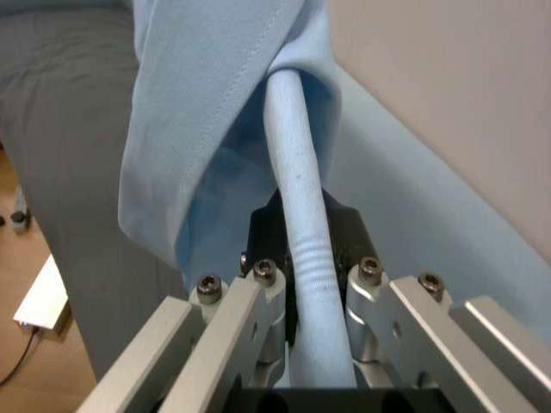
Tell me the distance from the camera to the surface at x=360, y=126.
66.6 centimetres

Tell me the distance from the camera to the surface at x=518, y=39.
45.1 centimetres

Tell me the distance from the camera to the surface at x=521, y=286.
53.0 centimetres

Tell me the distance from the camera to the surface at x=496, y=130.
50.3 centimetres

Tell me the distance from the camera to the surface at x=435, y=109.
56.4 centimetres

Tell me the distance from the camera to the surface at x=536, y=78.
44.8 centimetres

